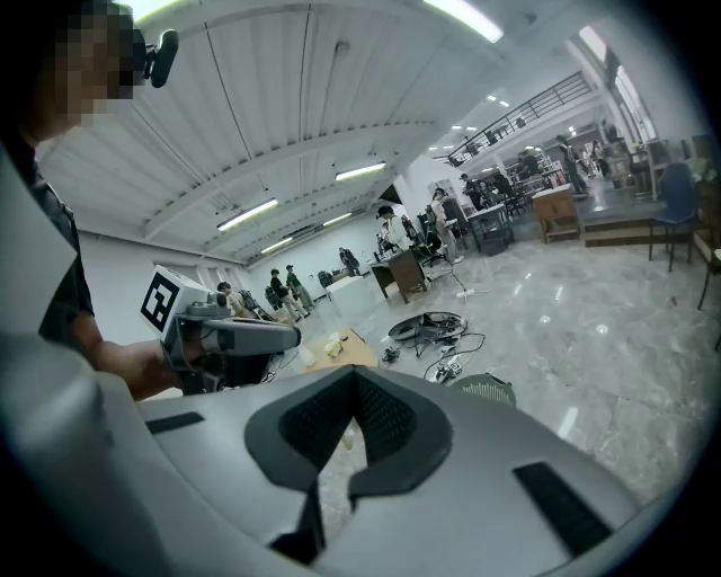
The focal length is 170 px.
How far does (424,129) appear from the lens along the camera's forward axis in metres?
2.696

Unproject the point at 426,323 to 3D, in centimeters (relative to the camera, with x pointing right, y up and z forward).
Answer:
(72.9, -42.4, 166.9)

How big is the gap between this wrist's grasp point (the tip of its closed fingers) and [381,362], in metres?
1.695

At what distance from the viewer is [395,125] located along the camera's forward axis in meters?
2.428

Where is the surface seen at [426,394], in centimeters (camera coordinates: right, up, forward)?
(3.0, -4.8, 6.3)

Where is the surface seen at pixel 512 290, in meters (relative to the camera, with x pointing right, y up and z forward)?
(1.722, -0.080, 1.503)

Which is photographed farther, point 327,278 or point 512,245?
point 327,278

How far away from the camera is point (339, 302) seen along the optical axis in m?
3.644

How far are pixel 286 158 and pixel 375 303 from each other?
2.950 m

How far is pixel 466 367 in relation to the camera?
41.18 inches

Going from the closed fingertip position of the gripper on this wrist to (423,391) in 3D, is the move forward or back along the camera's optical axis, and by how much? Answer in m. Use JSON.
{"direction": "back", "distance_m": 0.041}

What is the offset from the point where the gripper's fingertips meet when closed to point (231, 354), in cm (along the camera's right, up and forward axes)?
(-12.2, -2.1, 4.1)

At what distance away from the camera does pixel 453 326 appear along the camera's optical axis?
1.477 meters

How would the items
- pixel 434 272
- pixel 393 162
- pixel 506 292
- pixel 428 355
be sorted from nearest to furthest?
pixel 428 355
pixel 506 292
pixel 434 272
pixel 393 162

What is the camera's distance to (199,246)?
323.7 cm

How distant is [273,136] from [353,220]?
350.0cm

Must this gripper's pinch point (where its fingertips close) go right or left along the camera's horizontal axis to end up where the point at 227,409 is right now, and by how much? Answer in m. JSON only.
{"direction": "left", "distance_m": 0.042}

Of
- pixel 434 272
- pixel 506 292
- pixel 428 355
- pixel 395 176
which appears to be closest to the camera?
pixel 428 355

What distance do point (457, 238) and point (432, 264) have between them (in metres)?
0.984

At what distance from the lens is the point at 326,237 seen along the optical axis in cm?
503.3

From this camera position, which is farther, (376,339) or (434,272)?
(434,272)

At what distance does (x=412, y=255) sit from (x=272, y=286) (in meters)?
4.066

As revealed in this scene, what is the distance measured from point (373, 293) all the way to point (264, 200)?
3153 millimetres

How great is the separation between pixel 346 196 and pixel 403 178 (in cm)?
172.3

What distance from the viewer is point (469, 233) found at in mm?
3915

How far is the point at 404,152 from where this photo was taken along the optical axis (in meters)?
3.627

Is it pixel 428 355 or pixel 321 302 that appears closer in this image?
pixel 428 355
